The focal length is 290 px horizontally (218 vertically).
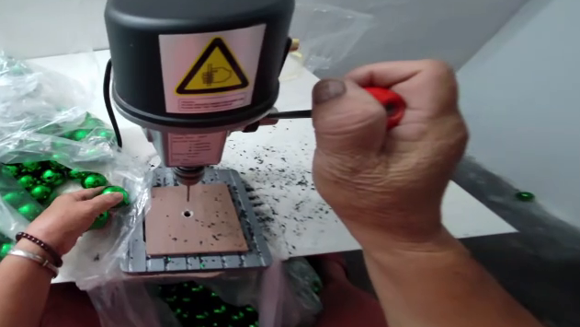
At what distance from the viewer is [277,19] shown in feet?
0.41

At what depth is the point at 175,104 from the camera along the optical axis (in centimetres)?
11.9

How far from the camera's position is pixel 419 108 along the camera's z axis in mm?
159

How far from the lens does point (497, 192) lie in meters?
1.62

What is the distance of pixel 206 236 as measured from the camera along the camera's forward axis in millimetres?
335

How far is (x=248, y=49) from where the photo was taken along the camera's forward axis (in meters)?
0.11

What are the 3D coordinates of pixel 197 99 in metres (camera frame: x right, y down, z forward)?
(-0.036, -0.036, 0.121)

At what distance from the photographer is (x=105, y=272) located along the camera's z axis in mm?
273

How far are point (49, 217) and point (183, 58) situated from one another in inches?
10.29

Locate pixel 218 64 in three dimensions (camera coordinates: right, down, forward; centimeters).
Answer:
(-2.4, -5.0, 10.9)

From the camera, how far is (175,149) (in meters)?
0.19

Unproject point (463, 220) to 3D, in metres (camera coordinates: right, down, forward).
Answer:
(0.184, 0.086, 0.494)

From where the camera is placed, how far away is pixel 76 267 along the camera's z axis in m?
0.28

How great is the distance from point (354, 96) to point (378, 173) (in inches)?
1.80
